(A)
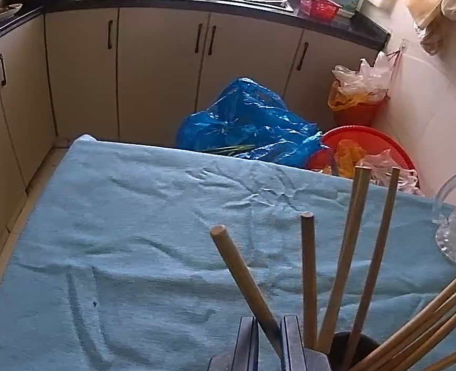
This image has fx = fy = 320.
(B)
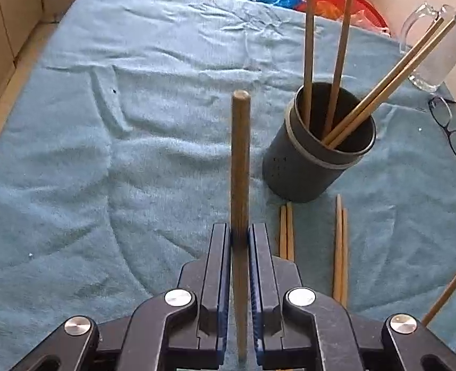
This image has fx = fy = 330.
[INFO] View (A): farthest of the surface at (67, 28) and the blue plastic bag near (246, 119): surface at (67, 28)
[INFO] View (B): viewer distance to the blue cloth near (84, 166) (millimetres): 304
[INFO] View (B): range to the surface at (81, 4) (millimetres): 426
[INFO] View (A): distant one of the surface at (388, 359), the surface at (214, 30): surface at (214, 30)
